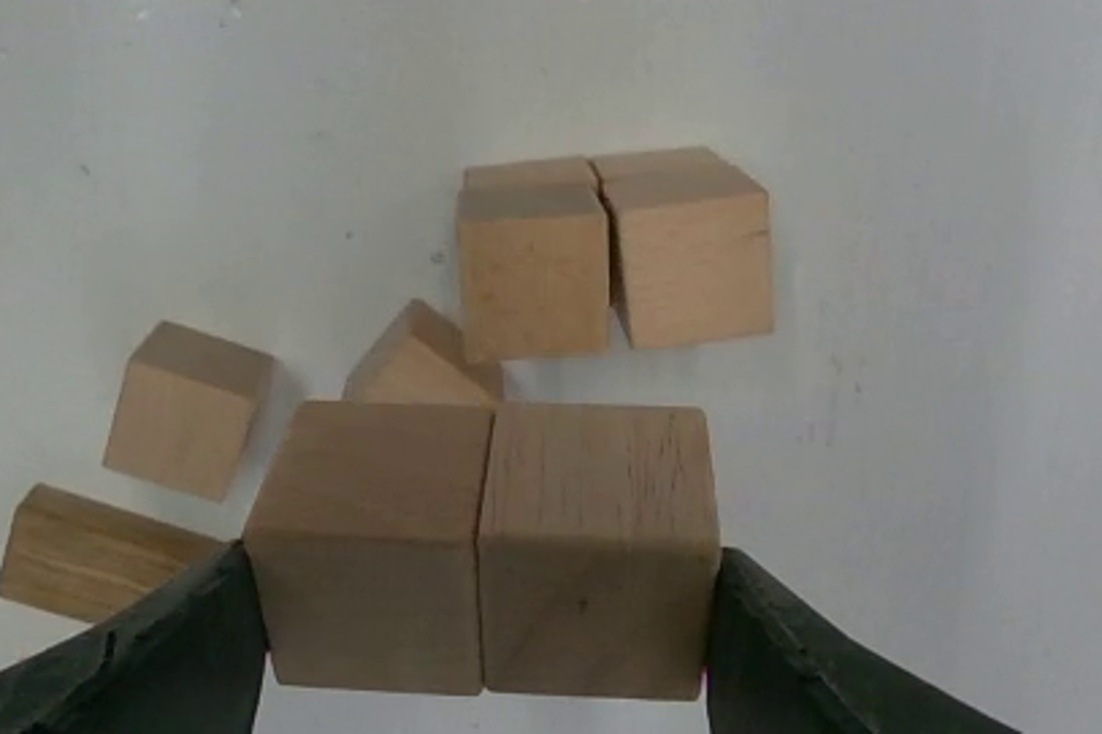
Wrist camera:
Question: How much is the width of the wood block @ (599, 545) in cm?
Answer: The real-world width of the wood block @ (599, 545) is close to 2.9 centimetres.

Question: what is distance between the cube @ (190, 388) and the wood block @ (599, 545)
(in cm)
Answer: The cube @ (190, 388) and the wood block @ (599, 545) are 15.0 centimetres apart.

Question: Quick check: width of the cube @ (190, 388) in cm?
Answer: Edge to edge, the cube @ (190, 388) spans 3.0 centimetres.

